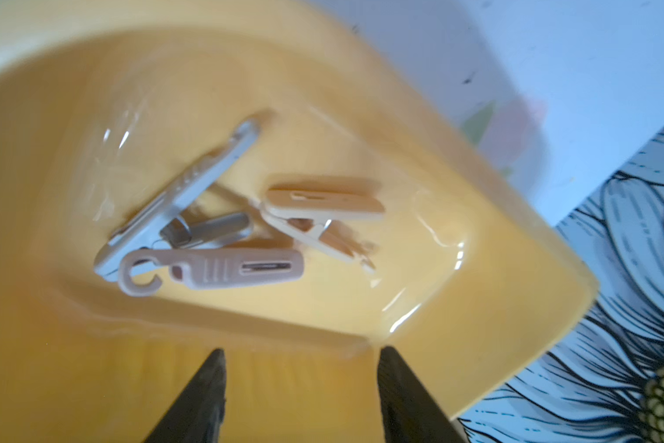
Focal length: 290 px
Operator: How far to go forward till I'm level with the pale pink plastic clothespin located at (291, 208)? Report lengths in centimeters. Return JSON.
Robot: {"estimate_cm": 4.3}
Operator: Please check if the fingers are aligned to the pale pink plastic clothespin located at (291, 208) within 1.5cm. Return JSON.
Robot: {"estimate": false}
